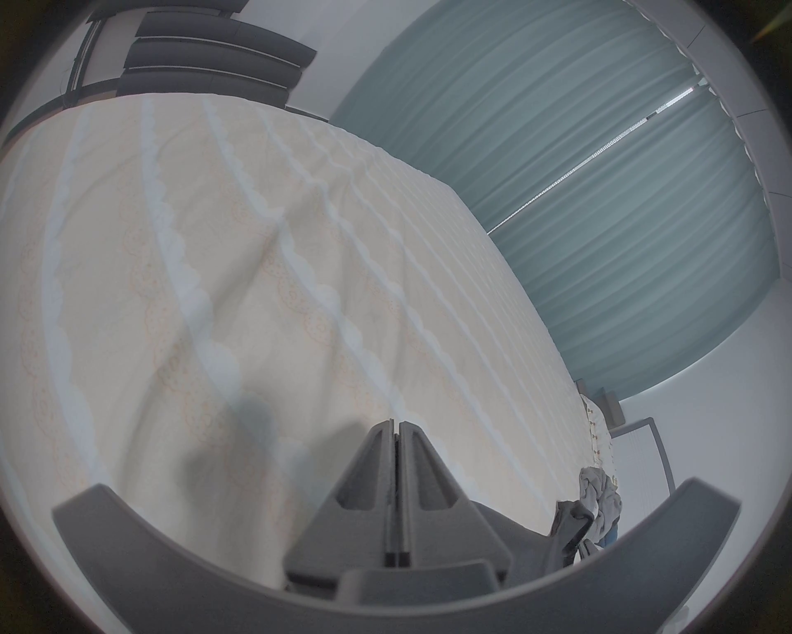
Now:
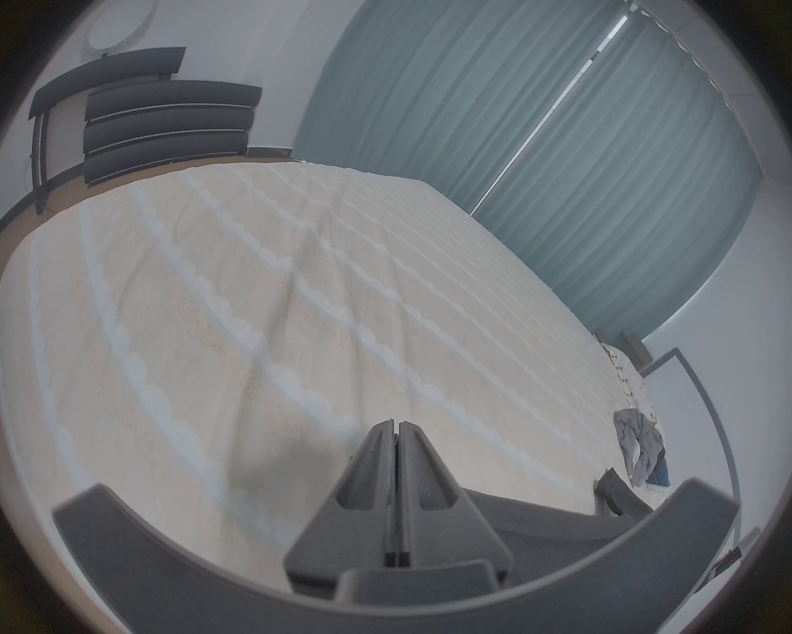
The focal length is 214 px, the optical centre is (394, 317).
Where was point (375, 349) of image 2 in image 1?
[359, 354]
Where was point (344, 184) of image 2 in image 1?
[372, 160]
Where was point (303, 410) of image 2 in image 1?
[237, 419]
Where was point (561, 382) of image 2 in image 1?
[543, 429]
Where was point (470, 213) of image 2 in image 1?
[488, 232]
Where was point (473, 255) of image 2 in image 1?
[485, 274]
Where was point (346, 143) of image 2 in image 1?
[384, 130]
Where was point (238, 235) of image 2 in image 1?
[232, 169]
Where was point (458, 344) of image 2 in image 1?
[456, 368]
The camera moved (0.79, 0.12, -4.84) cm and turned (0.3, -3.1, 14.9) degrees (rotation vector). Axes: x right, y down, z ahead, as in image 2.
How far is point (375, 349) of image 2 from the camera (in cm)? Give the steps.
Match in image 1: (359, 354)
Lens distortion: small
Without the rotation = (359, 354) rotated by (-0.3, 3.1, -14.9) degrees = (381, 361)
Disparity in y = 361 - 349 = 12 px
Pixels from centre = 361 - 317 = 44 px
Depth = (focal length * move down - pixels from centre * move ahead) / disparity = (214 * 0.12 - 44 * (-4.84)) / 12 = (25.68 - (-212.96)) / 12 = 238.64 / 12 = 19.9 cm
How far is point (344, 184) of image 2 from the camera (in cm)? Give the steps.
Match in image 1: (372, 160)
Lens distortion: too large to triangulate
Depth by eye ≈ 42.9 cm
